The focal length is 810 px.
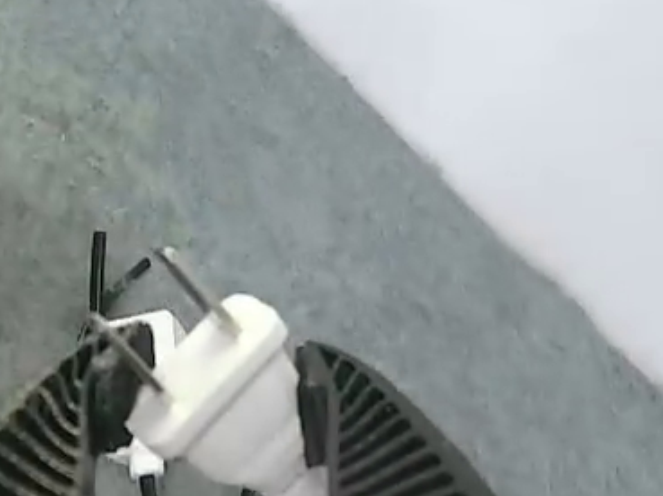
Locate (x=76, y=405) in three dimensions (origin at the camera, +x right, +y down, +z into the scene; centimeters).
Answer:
(-3.2, 2.0, 10.1)

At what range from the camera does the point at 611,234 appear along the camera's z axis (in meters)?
0.465

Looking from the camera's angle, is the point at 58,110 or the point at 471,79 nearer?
the point at 58,110

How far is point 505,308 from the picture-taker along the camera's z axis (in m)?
0.457

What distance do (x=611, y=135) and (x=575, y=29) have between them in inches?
2.37

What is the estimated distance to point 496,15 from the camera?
42.0cm

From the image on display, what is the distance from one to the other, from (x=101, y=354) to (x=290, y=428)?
0.027m

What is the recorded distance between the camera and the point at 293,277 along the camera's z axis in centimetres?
37.7

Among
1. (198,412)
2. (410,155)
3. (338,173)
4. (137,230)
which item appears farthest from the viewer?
(410,155)

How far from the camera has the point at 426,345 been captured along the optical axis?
0.407 m

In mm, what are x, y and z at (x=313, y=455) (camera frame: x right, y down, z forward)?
(-2, 27, 108)

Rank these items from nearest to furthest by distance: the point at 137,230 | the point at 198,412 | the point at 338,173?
1. the point at 198,412
2. the point at 137,230
3. the point at 338,173

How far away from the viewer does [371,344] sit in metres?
0.385

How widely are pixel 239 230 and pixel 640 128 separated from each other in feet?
0.695

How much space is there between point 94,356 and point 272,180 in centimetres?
29.6

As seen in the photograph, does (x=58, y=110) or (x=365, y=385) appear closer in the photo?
(x=365, y=385)

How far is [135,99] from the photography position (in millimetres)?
373

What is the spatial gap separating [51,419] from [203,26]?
0.359 meters

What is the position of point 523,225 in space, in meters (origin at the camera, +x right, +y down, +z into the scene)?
(0.112, -0.013, 0.485)

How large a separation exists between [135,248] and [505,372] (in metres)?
0.207

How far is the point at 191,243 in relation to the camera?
352 millimetres

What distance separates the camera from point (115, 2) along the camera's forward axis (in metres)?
0.396

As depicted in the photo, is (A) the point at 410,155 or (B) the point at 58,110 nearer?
(B) the point at 58,110
